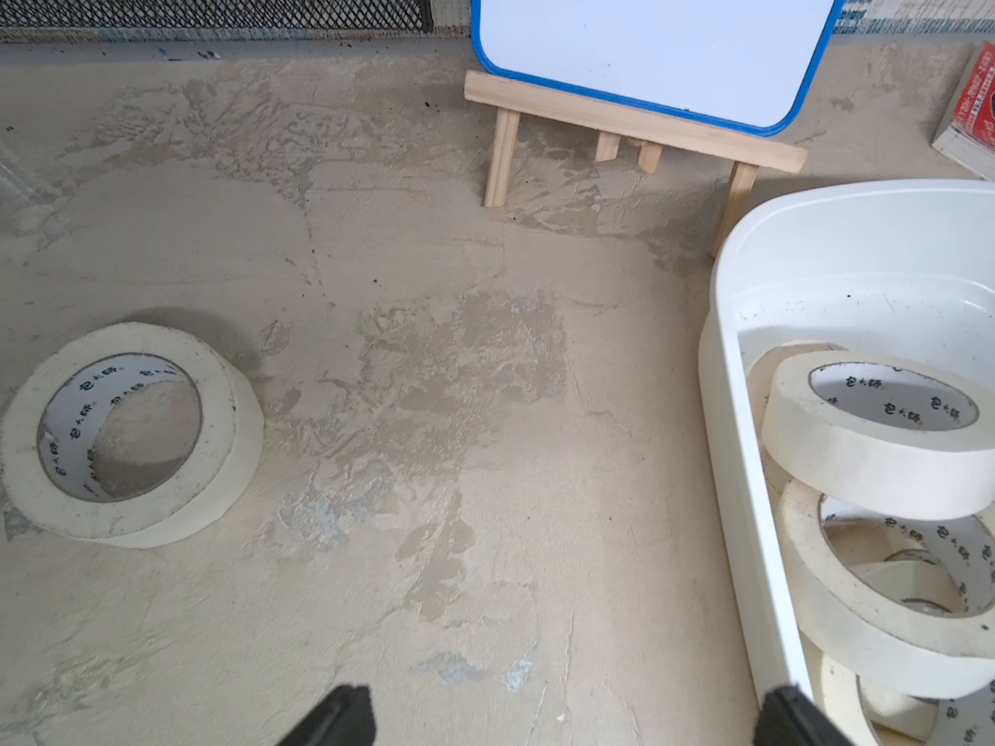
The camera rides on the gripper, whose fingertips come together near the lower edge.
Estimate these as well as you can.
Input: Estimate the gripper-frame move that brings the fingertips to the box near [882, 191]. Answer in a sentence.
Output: You'd move 0.191 m to the right, 0.073 m up and 0.270 m forward.
